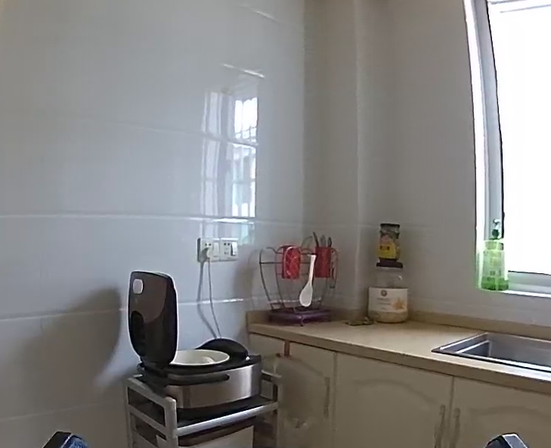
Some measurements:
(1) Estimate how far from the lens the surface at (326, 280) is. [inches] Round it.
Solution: 70 in
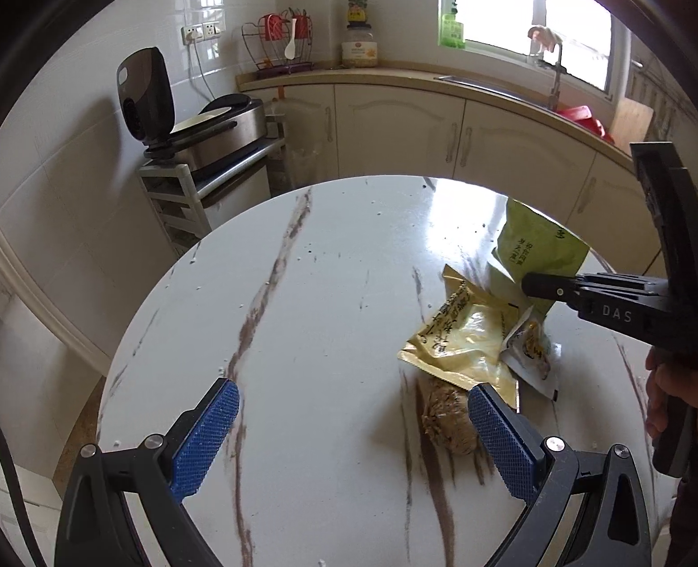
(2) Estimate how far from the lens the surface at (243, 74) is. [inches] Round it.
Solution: 32 in
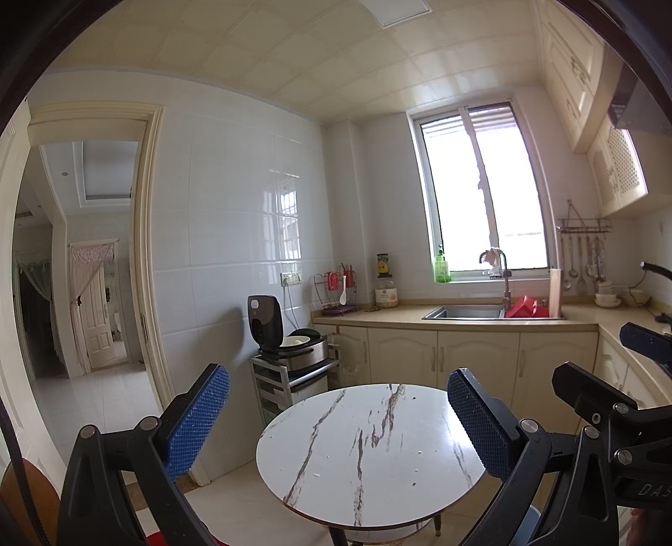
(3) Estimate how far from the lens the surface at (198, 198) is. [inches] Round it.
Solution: 46 in
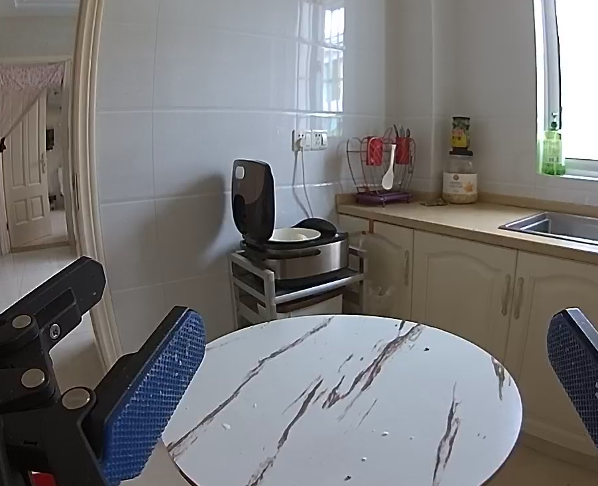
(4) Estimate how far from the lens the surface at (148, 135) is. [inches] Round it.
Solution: 49 in
